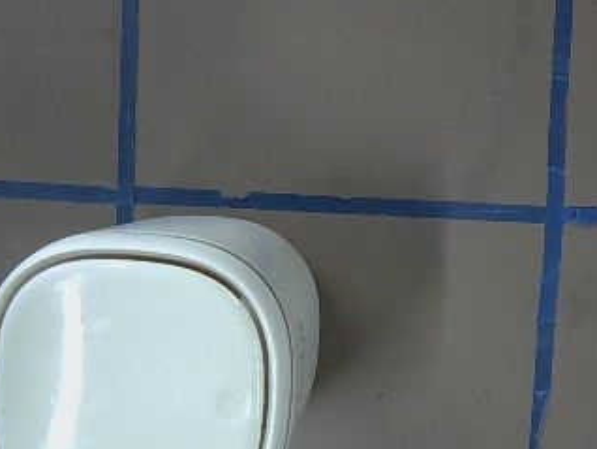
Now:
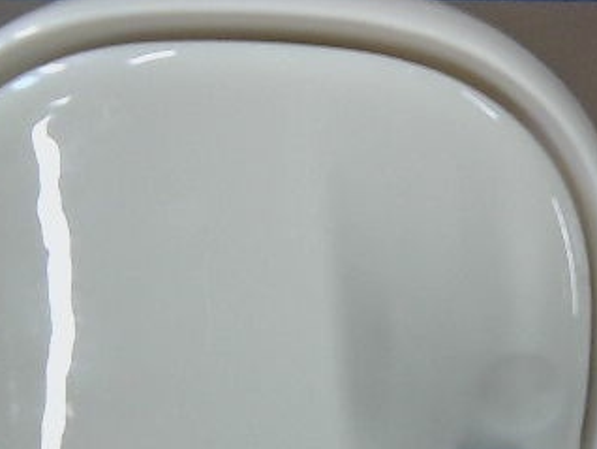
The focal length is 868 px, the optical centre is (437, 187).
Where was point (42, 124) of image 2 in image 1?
[54, 288]
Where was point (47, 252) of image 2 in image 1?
[52, 338]
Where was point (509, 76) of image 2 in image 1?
[231, 278]
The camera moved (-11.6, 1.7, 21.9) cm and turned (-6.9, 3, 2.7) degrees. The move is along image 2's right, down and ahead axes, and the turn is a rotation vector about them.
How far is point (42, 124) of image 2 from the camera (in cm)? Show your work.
Same point in image 1: (54, 288)
Lens distortion: small
Without the rotation = (54, 288) rotated by (6.9, -3, -2.7) degrees = (5, 203)
Parallax in y = 203 − 124 = 79 px
Pixels from centre = 203 − 187 = 16 px
Depth = (focal length × move down − pixels from centre × move ahead) / parallax = (868 × 1.7 − 16 × 21.9) / 79 = (1475.6 − 350.4) / 79 = 1125.2 / 79 = 14.2 cm
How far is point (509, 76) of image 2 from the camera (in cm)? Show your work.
Same point in image 1: (231, 278)
Lens distortion: small
Without the rotation = (231, 278) rotated by (6.9, -3, -2.7) degrees = (186, 184)
Parallax in x = 186 − 509 = -323 px
Pixels from centre = 186 − 437 = -251 px
Depth = (focal length × move right − pixels from centre × move ahead) / parallax = (868 × (-11.6) − (-251) × 21.9) / (-323) = (-10068.8 − (-5496.9)) / (-323) = -4571.9 / (-323) = 14.2 cm
